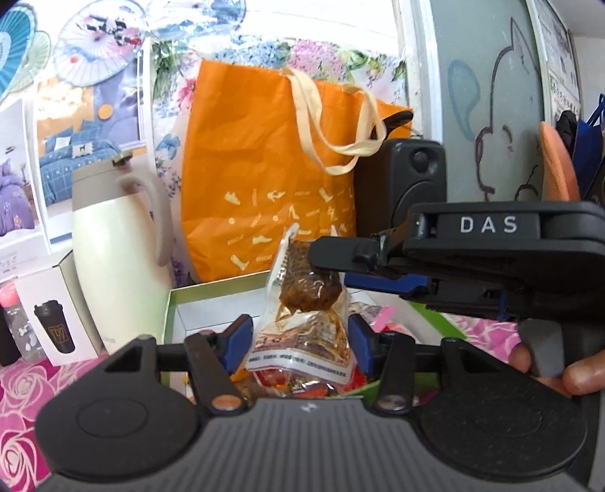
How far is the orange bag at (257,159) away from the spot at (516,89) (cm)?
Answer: about 93.9 centimetres
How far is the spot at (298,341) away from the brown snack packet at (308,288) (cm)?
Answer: about 3.0 centimetres
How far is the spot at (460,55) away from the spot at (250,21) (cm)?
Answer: about 51.6 centimetres
